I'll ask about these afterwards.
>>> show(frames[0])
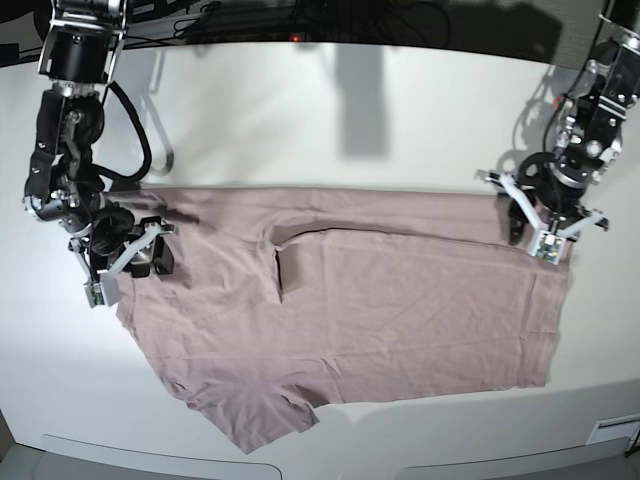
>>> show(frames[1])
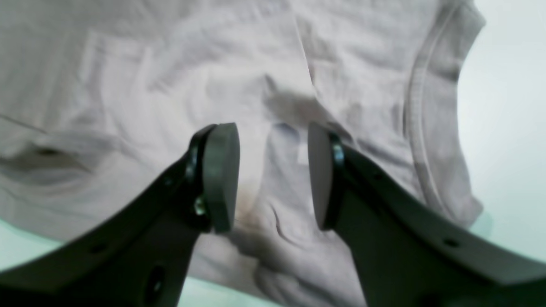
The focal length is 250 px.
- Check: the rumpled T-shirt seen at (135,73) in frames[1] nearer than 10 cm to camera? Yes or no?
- no
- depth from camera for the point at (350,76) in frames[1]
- 20.2 cm
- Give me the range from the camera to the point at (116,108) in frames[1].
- 21.4 cm
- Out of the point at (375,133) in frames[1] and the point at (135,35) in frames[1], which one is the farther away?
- the point at (135,35) in frames[1]
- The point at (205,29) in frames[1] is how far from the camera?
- 21.8 cm
